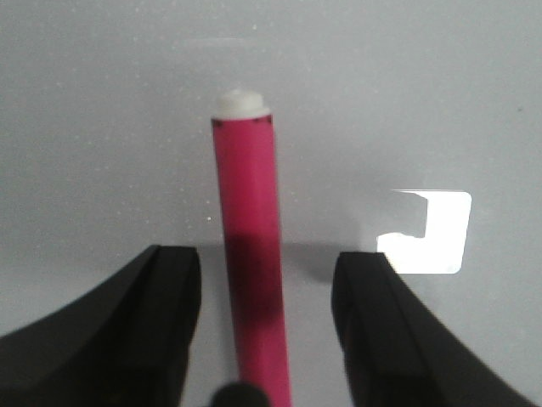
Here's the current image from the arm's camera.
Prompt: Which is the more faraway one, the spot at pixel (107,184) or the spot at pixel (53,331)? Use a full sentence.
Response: Looking at the spot at pixel (107,184) and the spot at pixel (53,331), the one further back is the spot at pixel (107,184).

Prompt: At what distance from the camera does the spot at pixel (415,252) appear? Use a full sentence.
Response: The spot at pixel (415,252) lies at roughly 4.9 in from the camera.

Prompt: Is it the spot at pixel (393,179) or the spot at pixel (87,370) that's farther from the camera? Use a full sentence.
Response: Of the spot at pixel (393,179) and the spot at pixel (87,370), the one with the larger depth is the spot at pixel (393,179).

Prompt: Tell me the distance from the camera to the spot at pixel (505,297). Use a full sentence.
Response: The camera depth at the spot at pixel (505,297) is 5.1 in.

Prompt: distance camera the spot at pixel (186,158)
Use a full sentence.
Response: The camera depth at the spot at pixel (186,158) is 4.5 in.

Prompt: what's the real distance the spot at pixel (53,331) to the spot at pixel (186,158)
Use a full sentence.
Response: In the real scene, the spot at pixel (53,331) and the spot at pixel (186,158) are separated by 2.2 in, point to point.

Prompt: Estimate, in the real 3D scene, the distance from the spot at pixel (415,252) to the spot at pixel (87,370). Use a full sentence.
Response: The segment joining the spot at pixel (415,252) and the spot at pixel (87,370) has a length of 3.6 in.

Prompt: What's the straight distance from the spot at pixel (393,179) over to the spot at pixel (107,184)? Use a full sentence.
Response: The estimated distance from the spot at pixel (107,184) to the spot at pixel (393,179) is 3.2 in.

